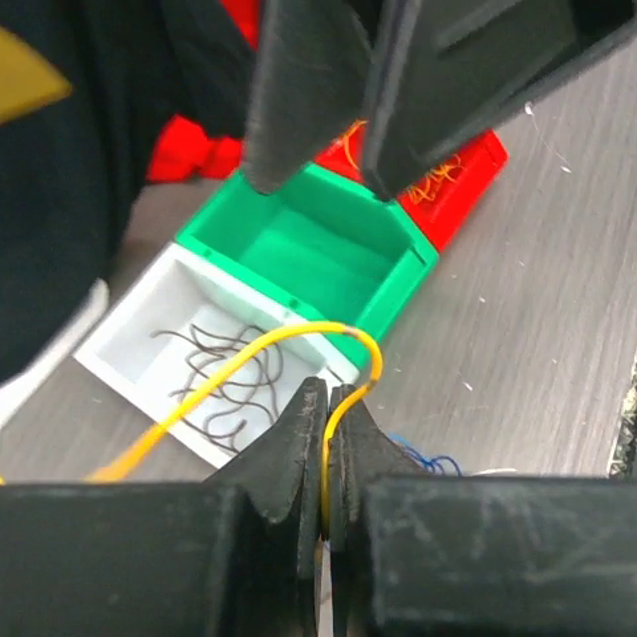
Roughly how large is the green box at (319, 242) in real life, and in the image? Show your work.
Physical size ≈ 18.4 cm
Opposite edges: (222, 188), (412, 294)
Size in pixels = sqrt((412 - 222)^2 + (294 - 188)^2) = 218 px
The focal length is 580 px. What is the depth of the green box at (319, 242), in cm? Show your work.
Depth = focal length * physical size / size in pixels = 580 * 18.4 / 218 = 49.0 cm
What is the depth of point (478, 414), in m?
0.449
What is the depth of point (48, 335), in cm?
50.2
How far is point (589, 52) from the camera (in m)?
0.142
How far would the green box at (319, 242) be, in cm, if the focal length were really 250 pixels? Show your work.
Depth = focal length * physical size / size in pixels = 250 * 18.4 / 218 = 21.1 cm
